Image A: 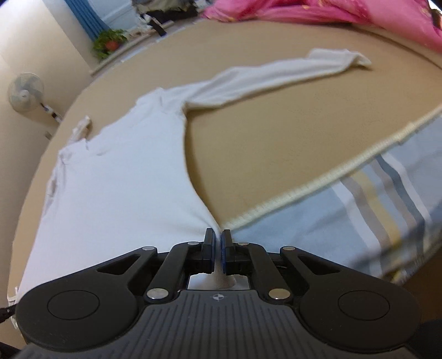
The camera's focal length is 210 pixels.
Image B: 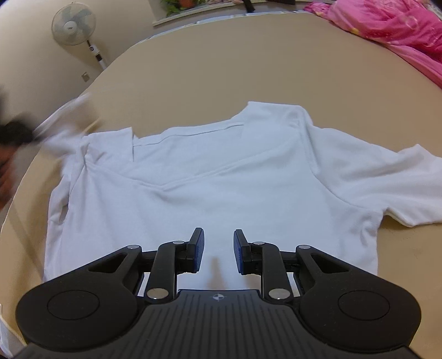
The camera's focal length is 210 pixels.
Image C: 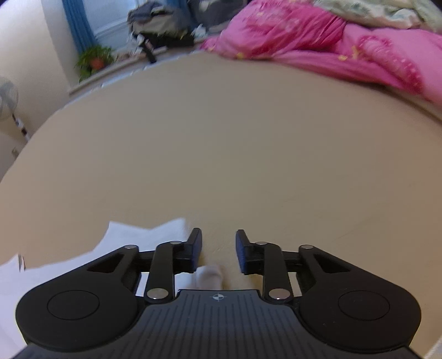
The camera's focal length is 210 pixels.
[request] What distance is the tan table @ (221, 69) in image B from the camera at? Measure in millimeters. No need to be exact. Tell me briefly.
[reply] Roughly 485 mm from the viewpoint.
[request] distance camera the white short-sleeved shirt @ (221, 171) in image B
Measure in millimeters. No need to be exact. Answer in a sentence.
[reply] The camera is 270 mm from the white short-sleeved shirt @ (221, 171) in image B.
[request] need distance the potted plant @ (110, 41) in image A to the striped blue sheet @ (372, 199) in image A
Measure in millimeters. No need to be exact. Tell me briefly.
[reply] Looks like 2700 mm.
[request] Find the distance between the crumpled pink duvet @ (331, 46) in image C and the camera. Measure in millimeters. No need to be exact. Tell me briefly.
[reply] Somewhere near 587 mm.
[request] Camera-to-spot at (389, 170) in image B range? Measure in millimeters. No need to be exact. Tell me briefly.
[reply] Somewhere near 204 mm.
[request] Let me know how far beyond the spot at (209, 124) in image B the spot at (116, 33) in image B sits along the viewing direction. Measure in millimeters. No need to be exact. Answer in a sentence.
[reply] That's about 1072 mm.
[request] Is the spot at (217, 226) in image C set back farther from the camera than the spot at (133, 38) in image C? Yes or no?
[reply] No
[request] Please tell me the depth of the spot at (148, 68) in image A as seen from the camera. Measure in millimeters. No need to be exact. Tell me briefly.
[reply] Close to 820 mm.
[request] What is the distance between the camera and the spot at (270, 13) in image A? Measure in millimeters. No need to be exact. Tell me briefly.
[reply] 683 mm.
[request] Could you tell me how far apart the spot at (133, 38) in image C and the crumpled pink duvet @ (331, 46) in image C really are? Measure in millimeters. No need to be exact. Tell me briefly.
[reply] About 1710 mm.
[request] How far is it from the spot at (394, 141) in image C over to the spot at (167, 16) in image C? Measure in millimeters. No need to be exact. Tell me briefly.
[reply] ~2177 mm
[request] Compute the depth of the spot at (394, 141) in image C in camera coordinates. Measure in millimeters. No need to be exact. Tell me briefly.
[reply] About 294 mm.
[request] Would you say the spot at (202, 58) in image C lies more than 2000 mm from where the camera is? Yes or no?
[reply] No
